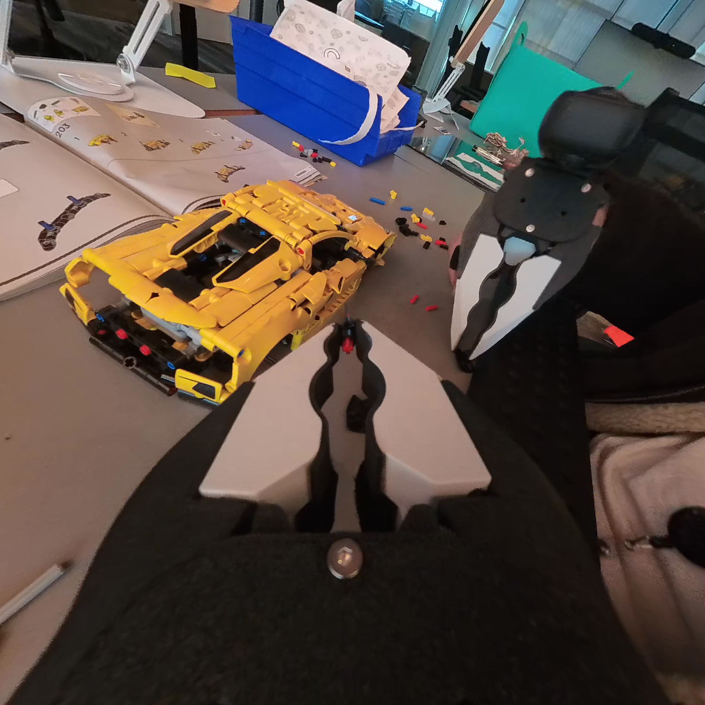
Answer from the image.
From where the picture was taken, the red-and-black pin at pixel x=346, y=339 is about 14 cm away.
The range from the camera to the point at x=687, y=703 is 15 cm.
The point at x=449, y=195 lies at roughly 58 cm from the camera.
